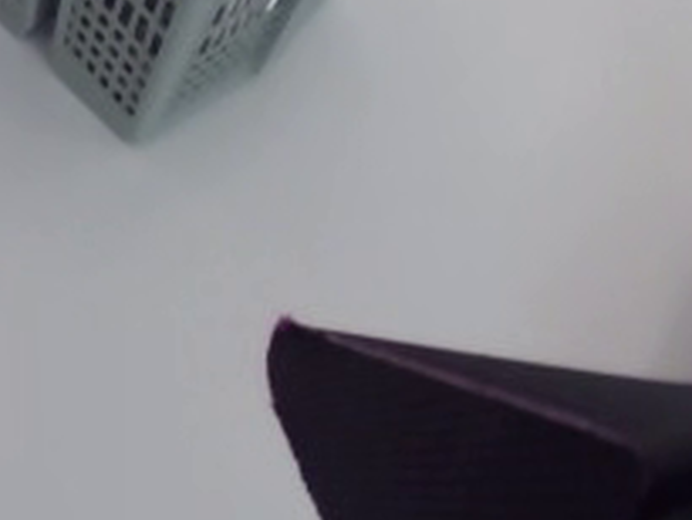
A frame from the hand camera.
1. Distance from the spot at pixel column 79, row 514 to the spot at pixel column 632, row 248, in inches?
11.3 in.
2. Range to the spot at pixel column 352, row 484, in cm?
8.9 cm.
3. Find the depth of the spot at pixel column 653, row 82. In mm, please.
449 mm.
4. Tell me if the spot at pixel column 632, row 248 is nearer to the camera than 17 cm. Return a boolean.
False
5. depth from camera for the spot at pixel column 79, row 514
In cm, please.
21.5 cm.
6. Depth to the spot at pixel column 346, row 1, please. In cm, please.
35.3 cm.
